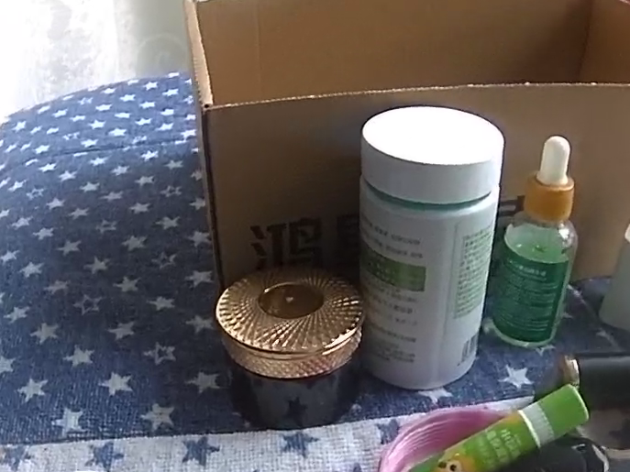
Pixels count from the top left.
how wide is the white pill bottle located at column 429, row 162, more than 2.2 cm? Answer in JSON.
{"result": true}
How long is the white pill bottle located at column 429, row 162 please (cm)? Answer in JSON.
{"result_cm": 11.3}
